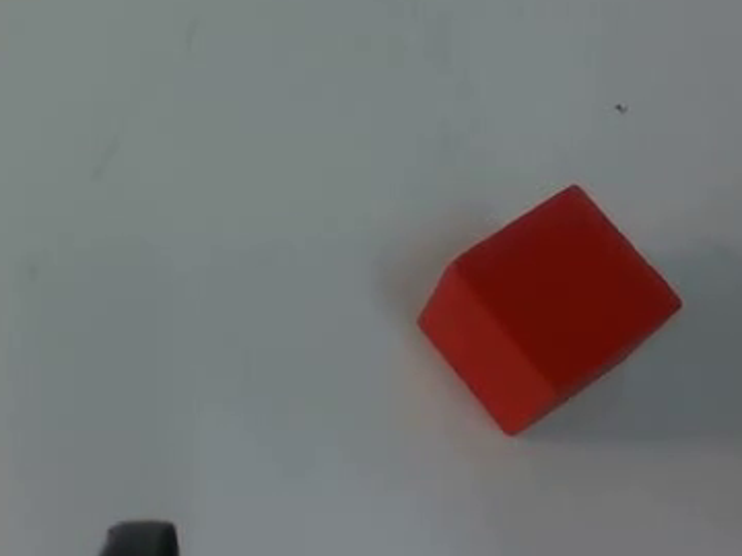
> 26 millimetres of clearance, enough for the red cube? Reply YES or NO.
NO
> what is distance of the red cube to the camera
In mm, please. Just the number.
363
